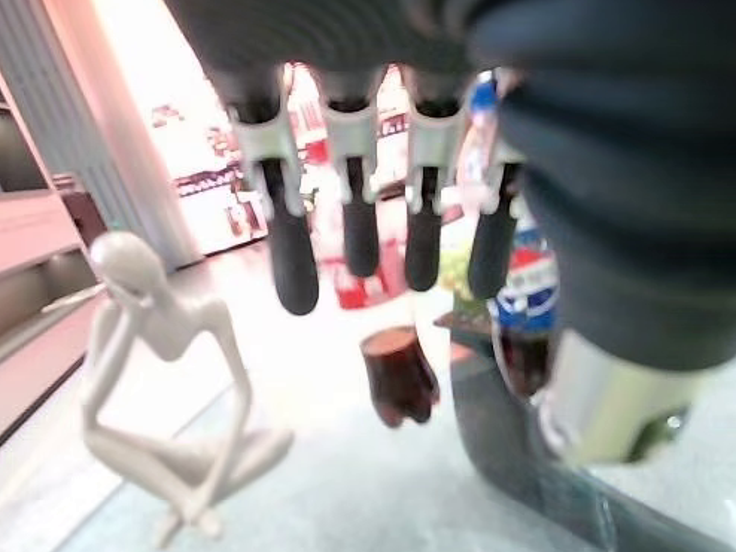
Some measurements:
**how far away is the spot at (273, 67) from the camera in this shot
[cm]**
8.4

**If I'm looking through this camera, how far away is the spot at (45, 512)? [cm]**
101.7

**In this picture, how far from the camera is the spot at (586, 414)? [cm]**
5.9

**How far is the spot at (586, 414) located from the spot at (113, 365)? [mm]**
343

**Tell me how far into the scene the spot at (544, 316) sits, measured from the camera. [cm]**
30.4

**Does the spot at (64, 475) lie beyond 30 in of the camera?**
yes

